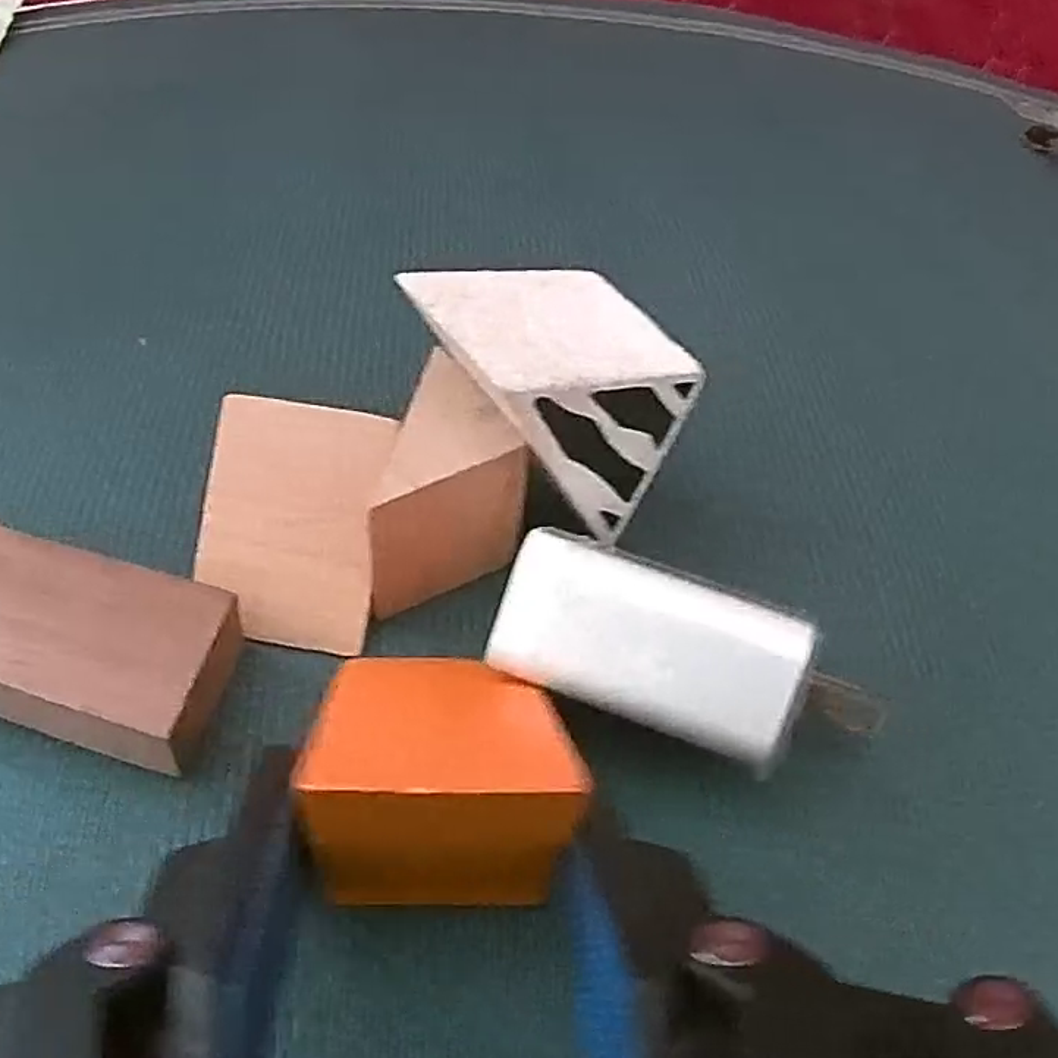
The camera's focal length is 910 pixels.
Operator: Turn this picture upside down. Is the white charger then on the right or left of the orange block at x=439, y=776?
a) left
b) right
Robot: a
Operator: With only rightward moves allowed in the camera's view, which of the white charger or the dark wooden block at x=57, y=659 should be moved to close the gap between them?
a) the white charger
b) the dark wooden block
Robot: b
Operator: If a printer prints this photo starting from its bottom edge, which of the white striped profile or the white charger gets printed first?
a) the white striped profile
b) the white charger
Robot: b
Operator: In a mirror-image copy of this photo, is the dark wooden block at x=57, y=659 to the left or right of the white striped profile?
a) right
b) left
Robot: a
